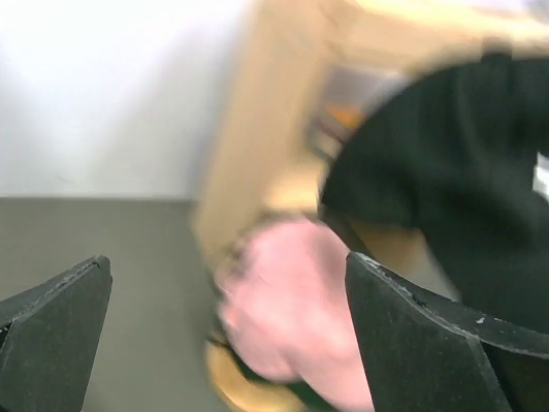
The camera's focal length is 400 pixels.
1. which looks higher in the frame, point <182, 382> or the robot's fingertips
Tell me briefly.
In the frame, the robot's fingertips appear higher than point <182, 382>.
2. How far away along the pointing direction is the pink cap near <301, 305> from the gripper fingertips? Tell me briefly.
It's 4.3 inches.
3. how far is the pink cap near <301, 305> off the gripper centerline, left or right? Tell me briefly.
Close to 3.0 inches to the right.
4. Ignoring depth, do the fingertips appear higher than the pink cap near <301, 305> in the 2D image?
Yes.
